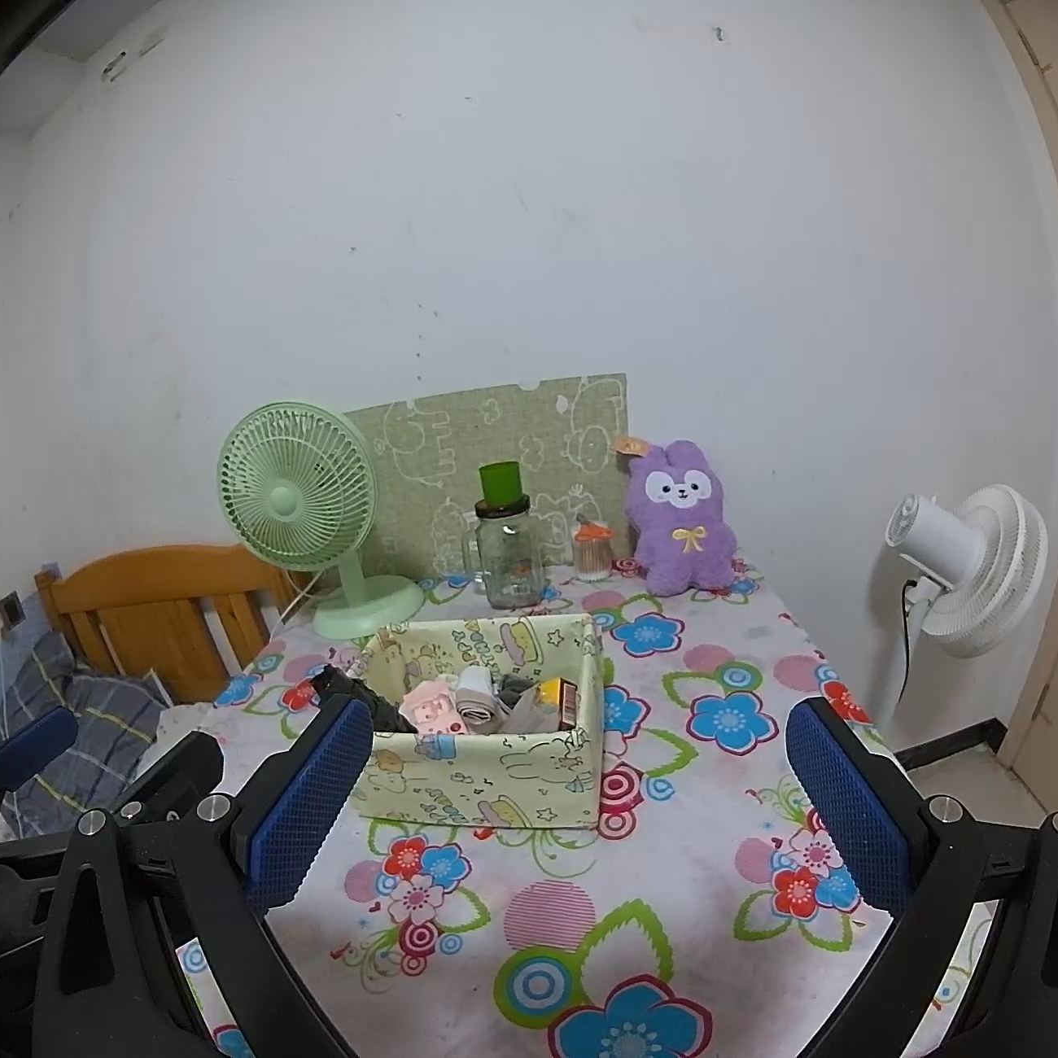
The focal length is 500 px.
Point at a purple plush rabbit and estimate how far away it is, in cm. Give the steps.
Position in the image: (684, 518)
Edges: (628, 522), (723, 507)
Size in the image = √((723 - 628)² + (522 - 507)²) = 96 px
Physical size ≈ 13.2 cm
Distance = focal length × physical size / size in the image = 500 × 13.2 / 96 = 68.8 cm
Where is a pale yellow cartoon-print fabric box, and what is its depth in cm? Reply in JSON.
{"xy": [493, 782], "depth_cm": 30.4}
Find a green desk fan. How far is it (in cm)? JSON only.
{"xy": [302, 497], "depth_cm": 50.9}
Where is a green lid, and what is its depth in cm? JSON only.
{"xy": [500, 484], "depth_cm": 61.5}
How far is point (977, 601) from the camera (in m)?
0.565
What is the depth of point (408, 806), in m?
0.318
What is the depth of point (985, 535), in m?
0.589
